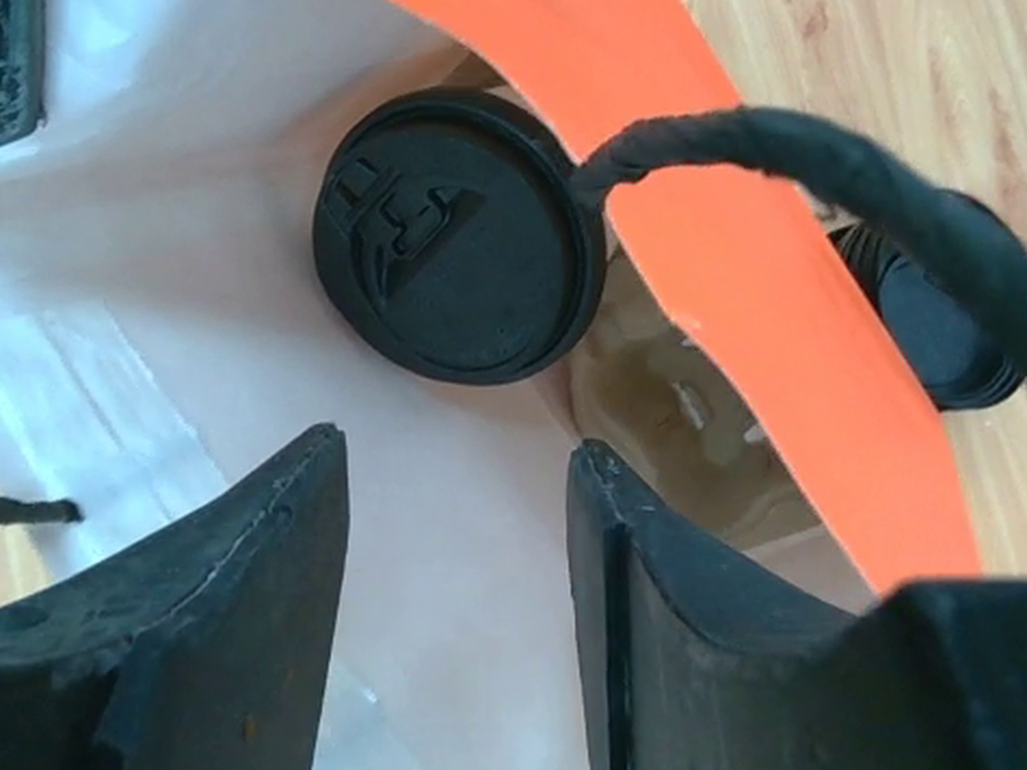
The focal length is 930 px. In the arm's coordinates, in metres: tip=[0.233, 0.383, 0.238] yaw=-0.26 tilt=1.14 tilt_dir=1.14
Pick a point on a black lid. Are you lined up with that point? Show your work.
Black lid: pixel (452, 234)
Where the gripper would land if lowered straight down: (283, 512)
Offset right in the image ~ 0.029 m
Offset up in the image ~ 0.074 m
Image right, in the arm's axes = (cos(yaw), sin(yaw)) = (cos(-0.26), sin(-0.26)) = (0.966, -0.257)
Image up, in the arm's axes = (-sin(yaw), cos(yaw)) = (0.257, 0.966)
Move = offset right * image right + offset up * image up = 0.029 * (0.966, -0.257) + 0.074 * (0.257, 0.966) = (0.047, 0.064) m
New position = tip + move = (0.233, 0.383) + (0.047, 0.064) = (0.280, 0.447) m
Length of the move = sqrt(0.047**2 + 0.064**2) = 0.079 m
Lined up (within 0.02 m)? 0.079 >= 0.02, so no
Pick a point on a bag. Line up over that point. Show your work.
Bag: pixel (102, 243)
Where the gripper would land if lowered straight down: (283, 512)
Offset right in the image ~ -0.062 m
Offset up in the image ~ 0.056 m
Image right, in the arm's axes = (cos(yaw), sin(yaw)) = (cos(-0.26), sin(-0.26)) = (0.966, -0.257)
Image up, in the arm's axes = (-sin(yaw), cos(yaw)) = (0.257, 0.966)
Move = offset right * image right + offset up * image up = -0.062 * (0.966, -0.257) + 0.056 * (0.257, 0.966) = (-0.045, 0.070) m
New position = tip + move = (0.233, 0.383) + (-0.045, 0.070) = (0.188, 0.453) m
Length of the move = sqrt((-0.045)**2 + 0.070**2) = 0.083 m
Lined up before the move (within 0.02 m)? 0.083 >= 0.02, so no
